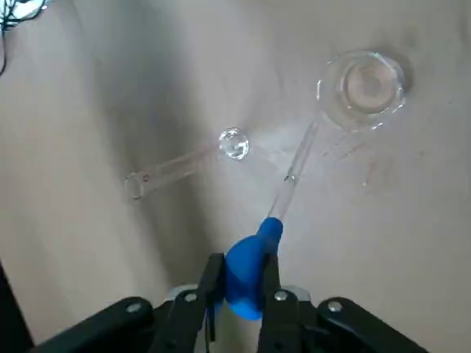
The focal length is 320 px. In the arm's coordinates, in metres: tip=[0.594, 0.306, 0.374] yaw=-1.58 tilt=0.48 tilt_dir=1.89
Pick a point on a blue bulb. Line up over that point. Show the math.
Blue bulb: at (244, 268)
Spot straight below the gripper: (367, 135)
Gap right in the picture ≈ 0.007 m (as if seen from straight overhead; perspective puts the point's pixel left of the landing spot)
Gap up in the picture ≈ 0.009 m (as if seen from straight overhead; perspective puts the point's pixel below the landing spot)
Picture right, in the arm's axes = (cos(yaw), sin(yaw)) = (cos(-1.58), sin(-1.58)) = (-0.009, -1.000)
Picture up, in the arm's axes = (-sin(yaw), cos(yaw)) = (1.000, -0.009)
Move = gap right × picture right + gap up × picture up = 0.007 × (-0.009, -1.000) + 0.009 × (1.000, -0.009) = (0.009, -0.007) m
Target = tip + move = (0.594, 0.306) + (0.009, -0.007) = (0.603, 0.299) m
Distance to move = √(0.009² + (-0.007)²) = 0.011 m
Lined up before moving (within 0.02 m)? 0.011 < 0.02, so yes
